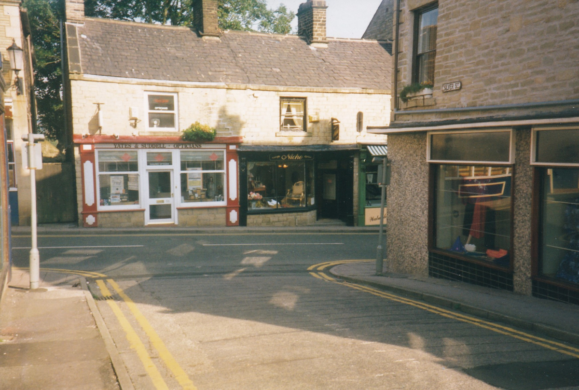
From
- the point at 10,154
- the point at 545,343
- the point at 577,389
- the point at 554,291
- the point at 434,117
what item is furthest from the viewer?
the point at 10,154

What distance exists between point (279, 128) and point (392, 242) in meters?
10.6

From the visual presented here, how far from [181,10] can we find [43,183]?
15.9 metres

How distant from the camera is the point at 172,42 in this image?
21438 millimetres

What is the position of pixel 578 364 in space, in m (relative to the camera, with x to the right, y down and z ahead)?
(3.23, 1.89, 5.59)

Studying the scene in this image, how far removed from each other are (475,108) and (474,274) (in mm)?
3235

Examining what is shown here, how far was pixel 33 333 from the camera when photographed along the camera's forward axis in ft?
21.8

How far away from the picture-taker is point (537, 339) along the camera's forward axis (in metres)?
6.55

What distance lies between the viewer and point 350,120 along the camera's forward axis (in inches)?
870

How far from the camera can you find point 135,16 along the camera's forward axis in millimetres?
30578

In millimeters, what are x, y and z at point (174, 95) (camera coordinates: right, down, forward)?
(-4541, -3929, 19812)

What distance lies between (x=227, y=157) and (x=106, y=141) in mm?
4772

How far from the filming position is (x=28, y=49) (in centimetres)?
2155

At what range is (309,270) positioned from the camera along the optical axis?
1249 cm

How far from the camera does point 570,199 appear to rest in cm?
791

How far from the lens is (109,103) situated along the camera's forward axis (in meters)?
18.8

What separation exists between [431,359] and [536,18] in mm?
6052

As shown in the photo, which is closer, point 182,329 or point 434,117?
point 182,329

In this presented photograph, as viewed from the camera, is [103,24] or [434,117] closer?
[434,117]

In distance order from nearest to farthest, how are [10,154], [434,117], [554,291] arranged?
[554,291], [434,117], [10,154]

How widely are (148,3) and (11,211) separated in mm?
16471

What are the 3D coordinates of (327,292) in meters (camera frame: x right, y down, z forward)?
(0.72, 1.84, 9.45)

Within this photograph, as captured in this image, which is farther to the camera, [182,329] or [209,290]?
[209,290]
